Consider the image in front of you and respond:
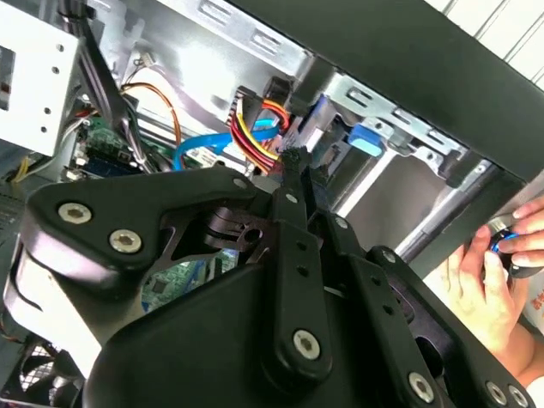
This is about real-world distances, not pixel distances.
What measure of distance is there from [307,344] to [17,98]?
16.3 centimetres

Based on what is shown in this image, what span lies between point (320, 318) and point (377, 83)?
10.9 centimetres

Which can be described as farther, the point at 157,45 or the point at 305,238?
the point at 157,45

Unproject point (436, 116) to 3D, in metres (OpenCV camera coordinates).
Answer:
(0.074, -0.039, 0.152)

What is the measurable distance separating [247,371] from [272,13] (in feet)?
0.400

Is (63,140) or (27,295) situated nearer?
(27,295)

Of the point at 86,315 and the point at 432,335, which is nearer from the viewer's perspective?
the point at 86,315

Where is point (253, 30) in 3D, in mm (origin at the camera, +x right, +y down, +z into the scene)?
(-7, -68, 132)

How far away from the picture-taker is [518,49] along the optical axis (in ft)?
0.990

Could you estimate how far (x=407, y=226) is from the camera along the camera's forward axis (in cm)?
23.2

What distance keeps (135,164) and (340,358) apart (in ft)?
0.956

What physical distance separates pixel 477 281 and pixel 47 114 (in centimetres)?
44.9

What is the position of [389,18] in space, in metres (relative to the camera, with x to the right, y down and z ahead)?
(0.046, -0.072, 0.130)

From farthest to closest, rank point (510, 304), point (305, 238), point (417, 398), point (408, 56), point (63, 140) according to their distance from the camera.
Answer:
1. point (510, 304)
2. point (63, 140)
3. point (408, 56)
4. point (305, 238)
5. point (417, 398)

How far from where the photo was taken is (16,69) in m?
0.142

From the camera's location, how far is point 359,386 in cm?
6.9

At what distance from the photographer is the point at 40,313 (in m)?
0.074

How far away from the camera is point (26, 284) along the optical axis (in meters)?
0.072

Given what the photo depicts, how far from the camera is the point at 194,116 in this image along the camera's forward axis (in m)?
0.322

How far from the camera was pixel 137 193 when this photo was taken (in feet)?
0.277

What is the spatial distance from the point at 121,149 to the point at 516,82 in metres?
0.301

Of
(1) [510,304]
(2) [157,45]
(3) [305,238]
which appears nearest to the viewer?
(3) [305,238]

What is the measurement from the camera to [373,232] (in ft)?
0.877
